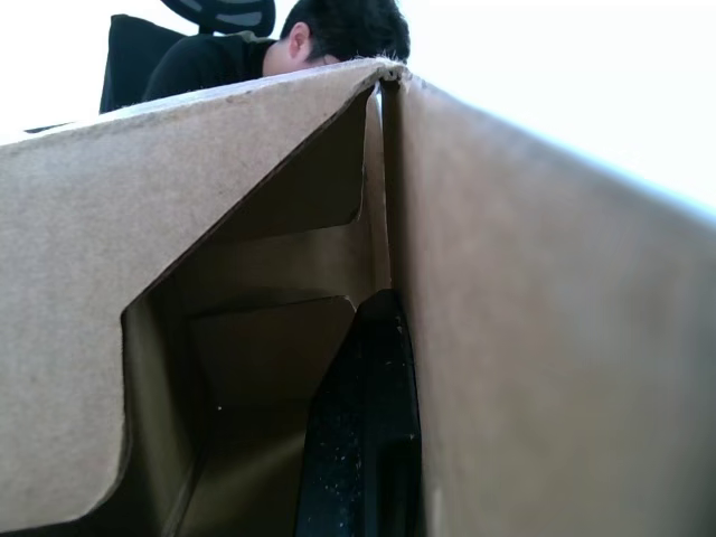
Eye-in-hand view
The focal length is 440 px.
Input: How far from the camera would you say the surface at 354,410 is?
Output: 62 millimetres
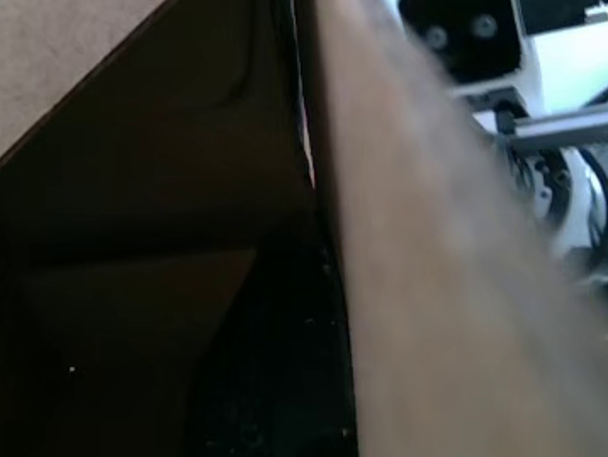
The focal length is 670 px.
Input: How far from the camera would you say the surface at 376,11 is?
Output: 60 millimetres
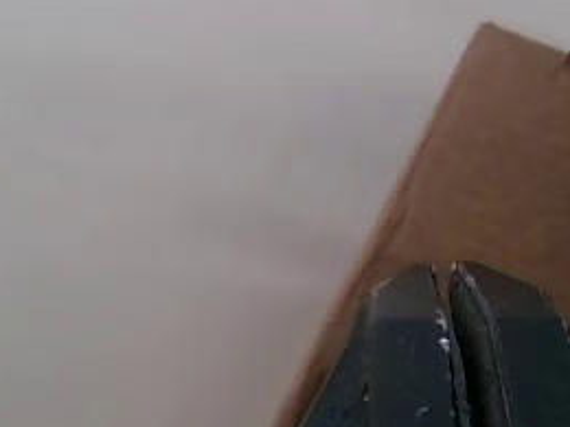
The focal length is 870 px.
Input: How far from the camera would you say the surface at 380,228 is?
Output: 121 millimetres
